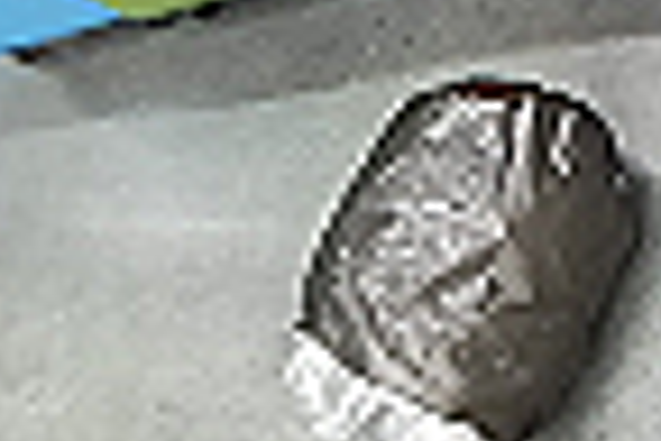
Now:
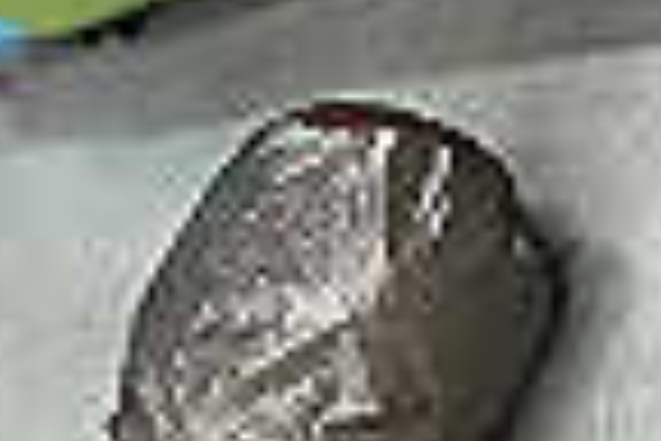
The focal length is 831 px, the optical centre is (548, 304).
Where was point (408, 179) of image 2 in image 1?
[543, 134]
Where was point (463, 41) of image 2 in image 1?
[536, 22]
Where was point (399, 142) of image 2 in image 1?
[536, 107]
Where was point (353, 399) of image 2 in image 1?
[512, 293]
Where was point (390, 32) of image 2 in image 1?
[469, 14]
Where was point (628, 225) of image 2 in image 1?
out of view
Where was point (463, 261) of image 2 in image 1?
[585, 193]
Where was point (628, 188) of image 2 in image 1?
out of view
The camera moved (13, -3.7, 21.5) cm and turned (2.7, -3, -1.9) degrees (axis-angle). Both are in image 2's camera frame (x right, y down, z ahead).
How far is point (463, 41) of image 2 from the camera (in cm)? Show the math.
Same point in image 1: (536, 22)
Lens distortion: small
With the camera's turn undone = (536, 22) rotated by (-2.7, 3, 1.9) degrees = (588, 65)
Shift in x = 588 − 463 = 125 px
Pixels from centre = 588 − 548 = 40 px
Depth = (focal length × move right − pixels from centre × move ahead) / shift = (831 × 13 − 40 × 21.5) / 125 = (10803 − 860) / 125 = 9943 / 125 = 79.5 cm
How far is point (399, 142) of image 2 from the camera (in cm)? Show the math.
Same point in image 1: (536, 107)
Lens distortion: small
With the camera's turn undone = (536, 107) rotated by (-2.7, 3, 1.9) degrees = (585, 148)
Shift in x = 585 − 399 = 186 px
Pixels from centre = 585 − 548 = 37 px
Depth = (focal length × move right − pixels from centre × move ahead) / shift = (831 × 13 − 37 × 21.5) / 186 = (10803 − 795.5) / 186 = 10007.5 / 186 = 53.8 cm
